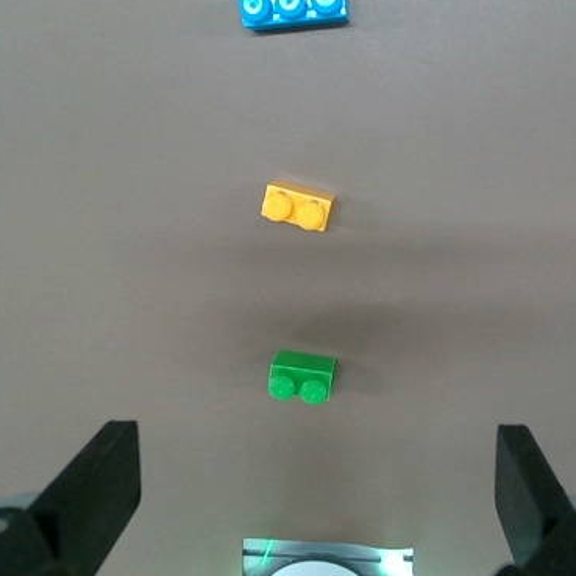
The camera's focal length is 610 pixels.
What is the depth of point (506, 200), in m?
0.599
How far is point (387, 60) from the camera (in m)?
0.578
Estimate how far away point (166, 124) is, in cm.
59.8
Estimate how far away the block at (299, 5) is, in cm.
54.1
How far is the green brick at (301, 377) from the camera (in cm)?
60.0
